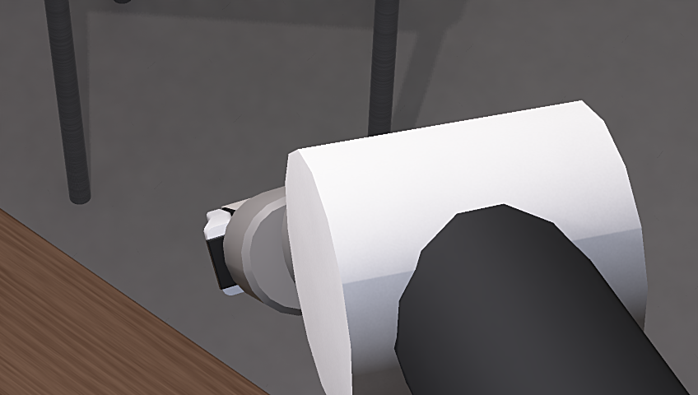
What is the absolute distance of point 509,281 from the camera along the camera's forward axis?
1.587 ft

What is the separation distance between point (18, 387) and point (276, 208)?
487mm

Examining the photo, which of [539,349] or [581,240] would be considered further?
[581,240]

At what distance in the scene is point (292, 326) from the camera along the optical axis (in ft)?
7.379

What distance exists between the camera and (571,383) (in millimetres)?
442

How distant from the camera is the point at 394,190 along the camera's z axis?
0.519m

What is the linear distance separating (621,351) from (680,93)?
2122 mm

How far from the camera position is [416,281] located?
50.8 centimetres

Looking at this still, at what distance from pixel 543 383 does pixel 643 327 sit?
98 millimetres

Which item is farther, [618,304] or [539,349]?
[618,304]

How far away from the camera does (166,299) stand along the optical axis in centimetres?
227.0

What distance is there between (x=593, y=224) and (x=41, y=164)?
194.9 centimetres

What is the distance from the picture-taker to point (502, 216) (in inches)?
20.21

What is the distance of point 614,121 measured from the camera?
2.495 m

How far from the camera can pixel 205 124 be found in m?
2.468

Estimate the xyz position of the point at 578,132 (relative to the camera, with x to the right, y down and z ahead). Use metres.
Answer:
(0.067, -0.019, 0.536)

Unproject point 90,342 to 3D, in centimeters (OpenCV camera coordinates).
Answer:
(-15.9, 9.0, 113.5)

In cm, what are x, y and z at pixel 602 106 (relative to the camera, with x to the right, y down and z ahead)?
(34.6, -12.4, 251.2)

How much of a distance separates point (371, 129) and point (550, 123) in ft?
5.560

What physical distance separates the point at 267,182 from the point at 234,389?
4.252 feet

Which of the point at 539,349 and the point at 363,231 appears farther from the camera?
the point at 363,231
